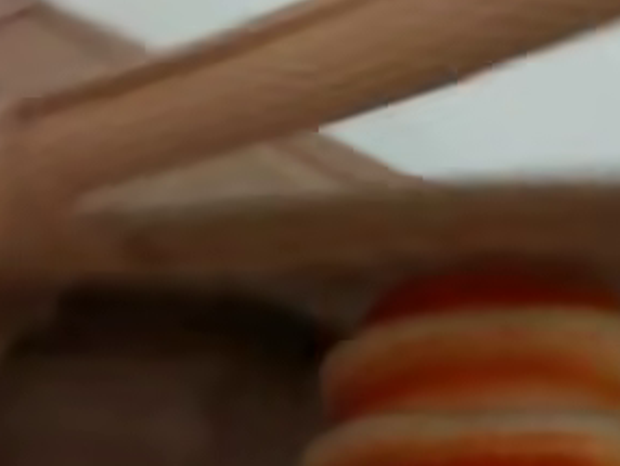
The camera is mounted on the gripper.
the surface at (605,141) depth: 0.458 m
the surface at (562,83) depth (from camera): 0.480 m
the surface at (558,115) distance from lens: 0.461 m
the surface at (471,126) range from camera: 0.438 m
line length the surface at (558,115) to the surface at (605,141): 0.018 m
